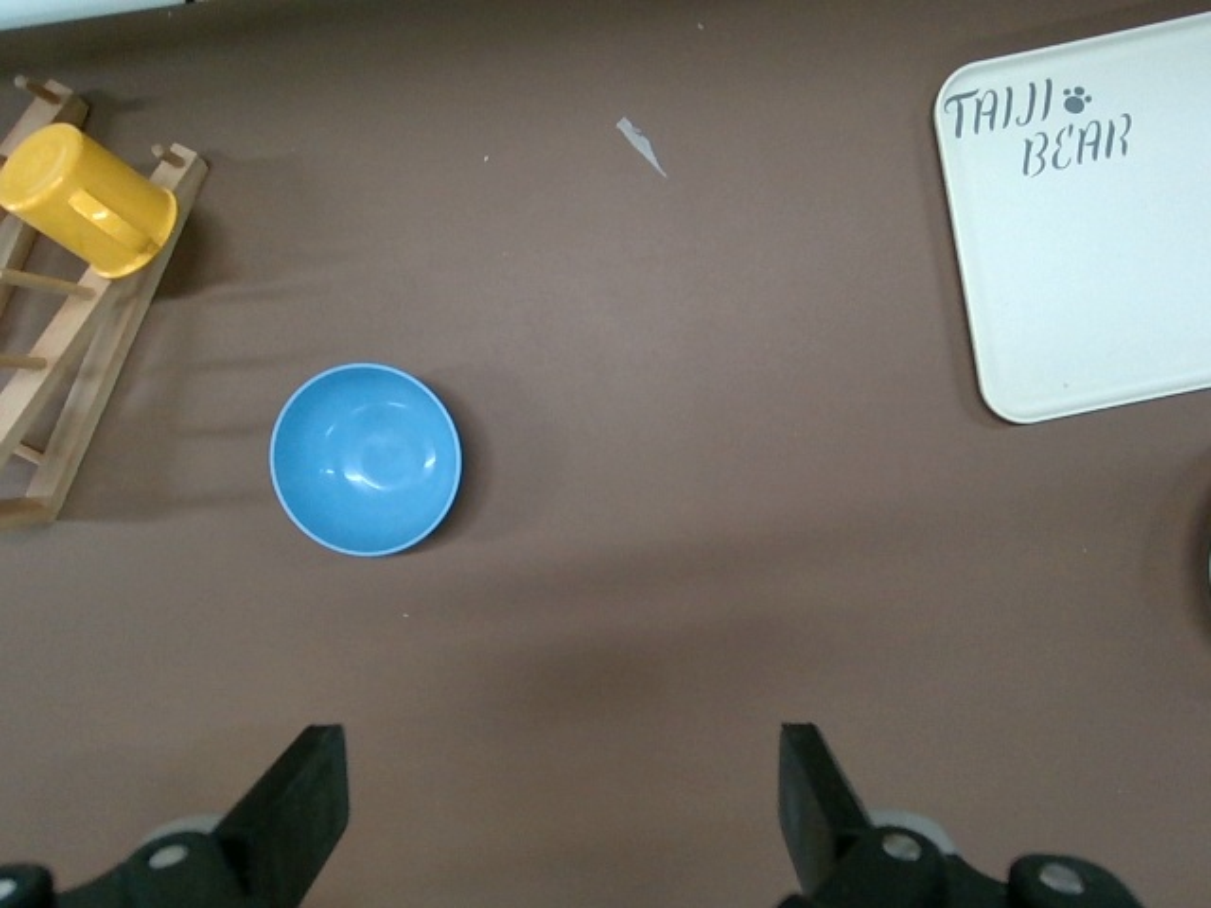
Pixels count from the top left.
To place the white plate at (1073,146) at the blue bowl at (364,445), the robot would have to move it horizontally to the left in the image.
The way the white plate at (1073,146) must go, vertically in the frame, to land at the blue bowl at (364,445) is down.
